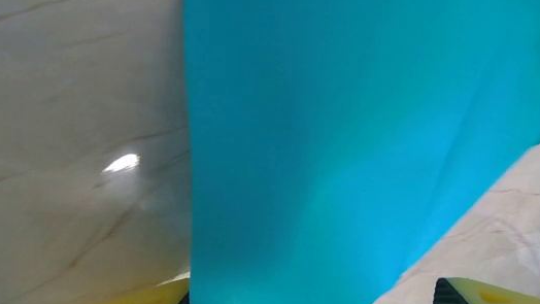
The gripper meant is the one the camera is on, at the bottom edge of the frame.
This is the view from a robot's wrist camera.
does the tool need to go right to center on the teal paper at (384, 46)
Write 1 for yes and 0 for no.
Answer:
1
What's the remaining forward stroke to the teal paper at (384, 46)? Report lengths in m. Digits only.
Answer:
0.03
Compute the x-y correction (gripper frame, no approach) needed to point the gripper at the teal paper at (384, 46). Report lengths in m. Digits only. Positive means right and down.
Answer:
(0.02, -0.05)
